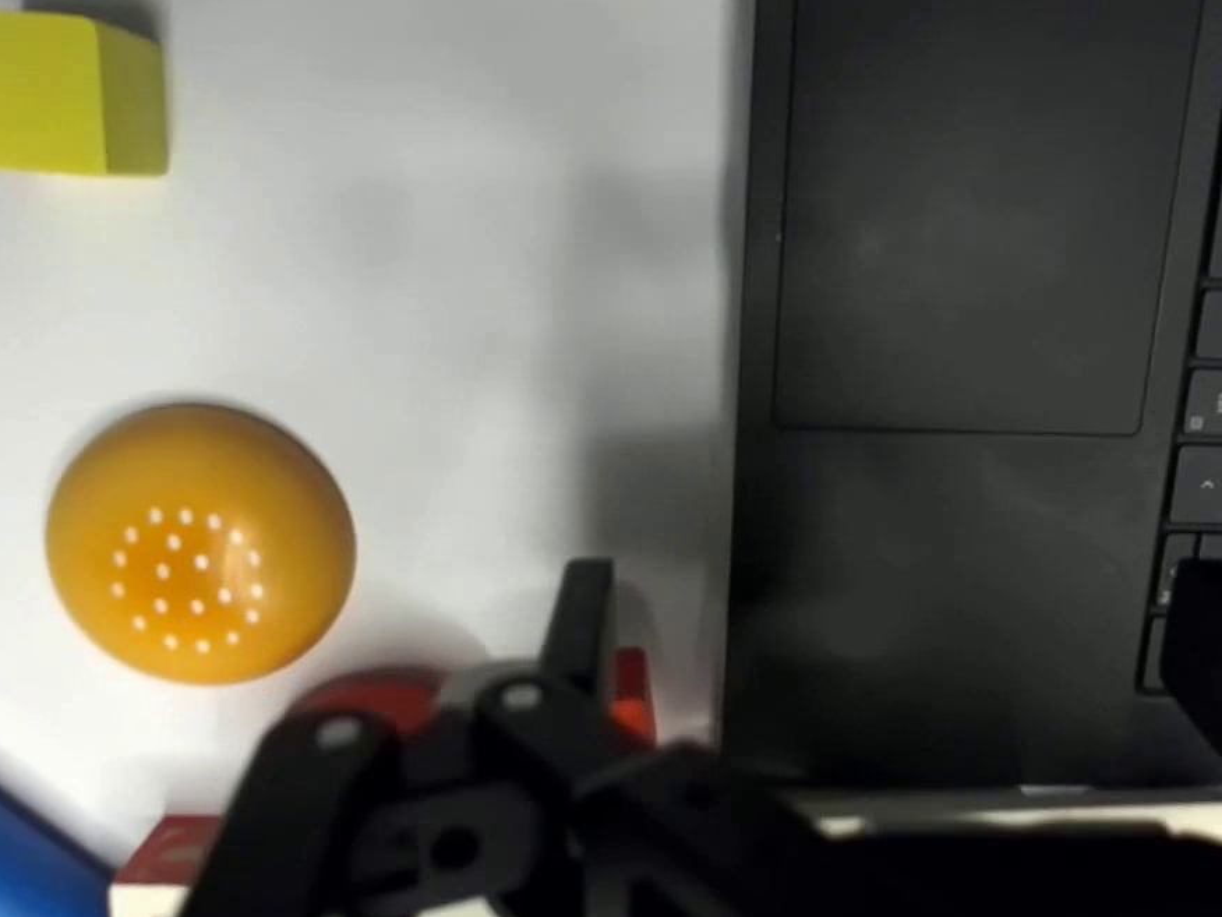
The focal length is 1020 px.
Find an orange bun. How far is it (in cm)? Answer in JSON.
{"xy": [201, 542], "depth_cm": 23.4}
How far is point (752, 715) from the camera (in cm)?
26.4
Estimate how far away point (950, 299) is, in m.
0.239
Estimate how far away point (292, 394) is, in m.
0.243
